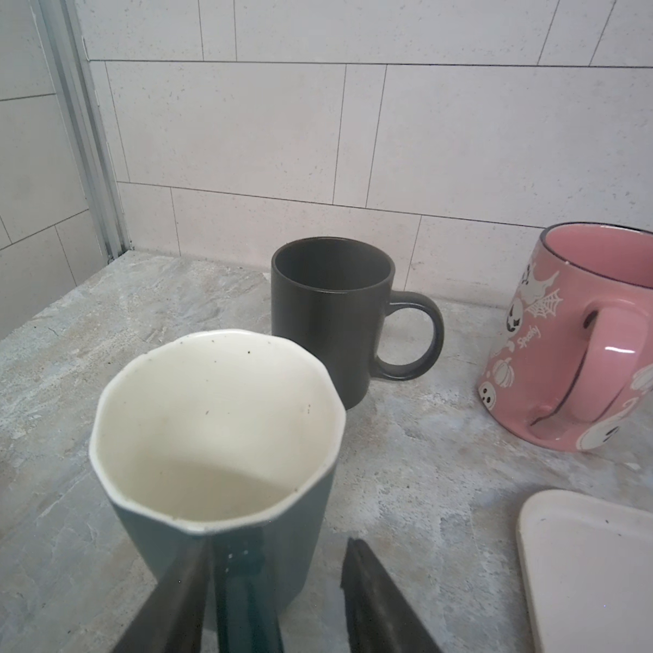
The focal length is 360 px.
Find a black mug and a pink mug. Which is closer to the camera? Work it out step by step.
Black mug: at (336, 297), depth ≈ 21.2 cm
Pink mug: at (619, 293), depth ≈ 17.9 cm
Compare the depths: 17.9 < 21.2
Closer to the camera: pink mug
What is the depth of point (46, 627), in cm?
16.5
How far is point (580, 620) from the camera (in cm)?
16.6
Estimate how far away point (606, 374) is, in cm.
16.6
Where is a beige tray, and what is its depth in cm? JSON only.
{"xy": [634, 579], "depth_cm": 17.9}
